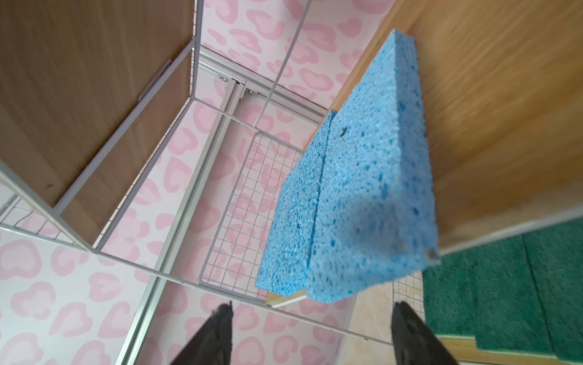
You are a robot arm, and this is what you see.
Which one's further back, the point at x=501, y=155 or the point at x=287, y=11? The point at x=287, y=11.
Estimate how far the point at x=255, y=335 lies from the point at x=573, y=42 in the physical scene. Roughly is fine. Roughly 26 inches.
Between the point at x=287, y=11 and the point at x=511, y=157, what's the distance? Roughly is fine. Roughly 15 inches.
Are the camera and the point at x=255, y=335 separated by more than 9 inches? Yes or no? Yes.
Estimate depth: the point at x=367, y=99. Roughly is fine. Roughly 5 inches.
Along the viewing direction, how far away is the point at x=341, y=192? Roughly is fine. Roughly 5 inches.
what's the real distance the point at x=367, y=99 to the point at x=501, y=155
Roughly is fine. Roughly 3 inches.
